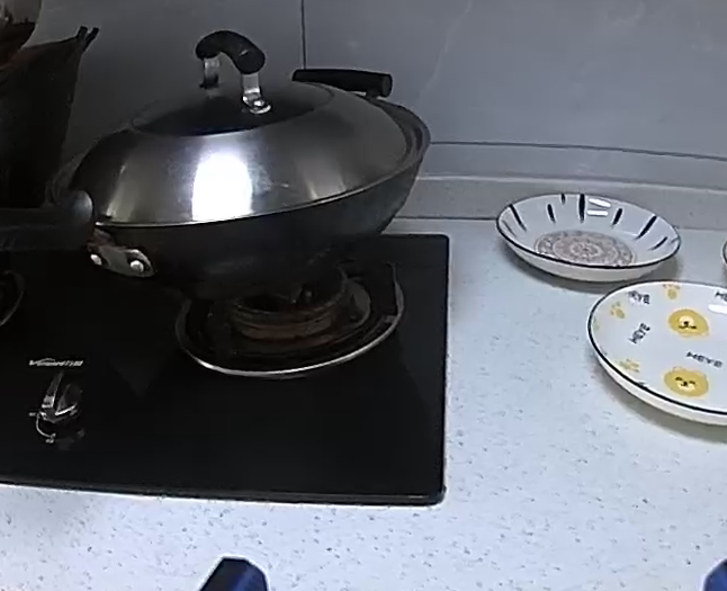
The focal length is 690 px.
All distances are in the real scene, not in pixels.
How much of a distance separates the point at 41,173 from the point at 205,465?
0.335 meters

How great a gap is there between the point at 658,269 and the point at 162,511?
53.8 centimetres

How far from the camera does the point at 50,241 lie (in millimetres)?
395

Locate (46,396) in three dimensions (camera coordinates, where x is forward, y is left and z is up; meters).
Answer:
(0.534, 0.269, -0.076)

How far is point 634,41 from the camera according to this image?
2.265 feet

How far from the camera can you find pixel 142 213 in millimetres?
458

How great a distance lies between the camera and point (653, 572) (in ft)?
1.140

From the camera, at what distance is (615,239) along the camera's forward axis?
29.01 inches

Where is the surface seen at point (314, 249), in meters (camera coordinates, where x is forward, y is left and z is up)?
(0.473, 0.034, 0.032)

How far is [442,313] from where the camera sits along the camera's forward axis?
1.999 ft

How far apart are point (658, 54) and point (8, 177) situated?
2.201ft

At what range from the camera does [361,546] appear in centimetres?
38.8

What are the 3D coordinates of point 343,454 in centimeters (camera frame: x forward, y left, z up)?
(45.7, 1.5, -10.6)

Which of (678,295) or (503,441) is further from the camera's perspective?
(678,295)

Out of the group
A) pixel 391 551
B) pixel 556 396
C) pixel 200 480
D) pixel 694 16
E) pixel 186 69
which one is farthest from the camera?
pixel 186 69

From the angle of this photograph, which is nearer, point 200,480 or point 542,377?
point 200,480

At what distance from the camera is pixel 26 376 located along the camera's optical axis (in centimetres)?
56.6

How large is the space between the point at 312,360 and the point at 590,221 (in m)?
0.395

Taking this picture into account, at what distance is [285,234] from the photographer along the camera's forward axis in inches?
17.89

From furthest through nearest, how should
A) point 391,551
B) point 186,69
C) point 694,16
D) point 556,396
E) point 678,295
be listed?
point 186,69, point 694,16, point 678,295, point 556,396, point 391,551

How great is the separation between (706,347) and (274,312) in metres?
0.368

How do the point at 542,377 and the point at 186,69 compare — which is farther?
the point at 186,69
